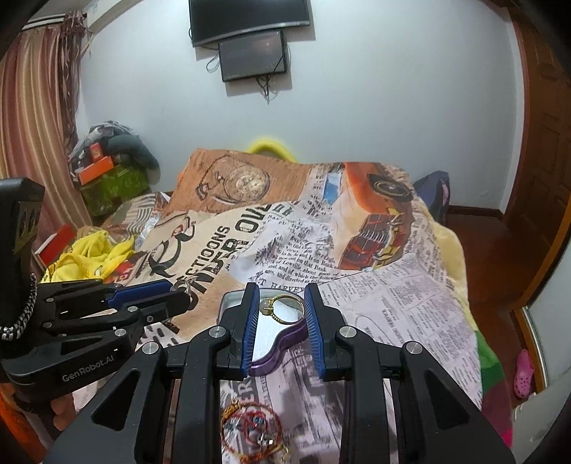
[request] Find the distance between the bedspread at (392, 303) and the camera. Round it.
[reply] 9 inches.
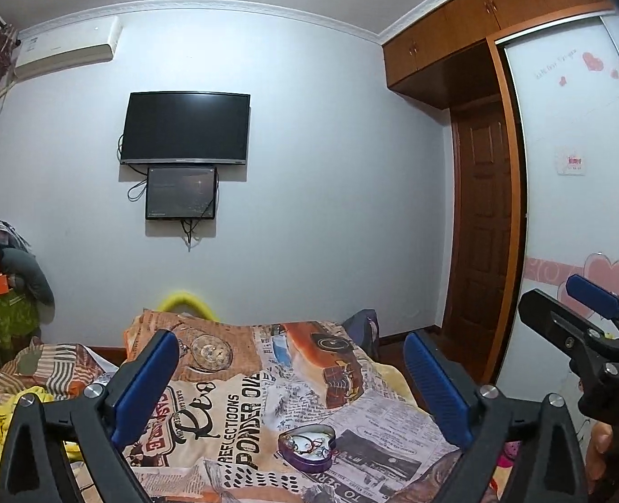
[request] Find the distance between the purple heart-shaped tin at (307, 444) and the camera. Round it.
[reply] 16 inches.
